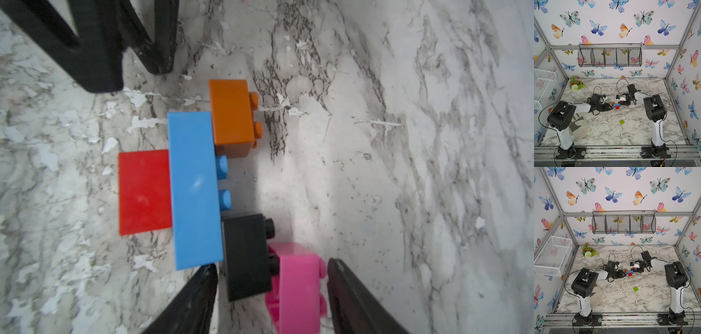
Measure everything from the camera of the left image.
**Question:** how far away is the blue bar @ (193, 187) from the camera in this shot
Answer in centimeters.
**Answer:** 8.0 centimeters or so.

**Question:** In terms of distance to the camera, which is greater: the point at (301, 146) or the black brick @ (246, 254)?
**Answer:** The point at (301, 146) is further.

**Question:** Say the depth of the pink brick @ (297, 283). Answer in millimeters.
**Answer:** I'd say 80 millimeters.

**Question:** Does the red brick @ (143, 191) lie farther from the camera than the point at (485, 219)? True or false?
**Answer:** False

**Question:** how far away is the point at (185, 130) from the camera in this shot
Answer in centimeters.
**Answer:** I'd say 8.3 centimeters.

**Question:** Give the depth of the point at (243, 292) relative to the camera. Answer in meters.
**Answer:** 0.079 meters or so.

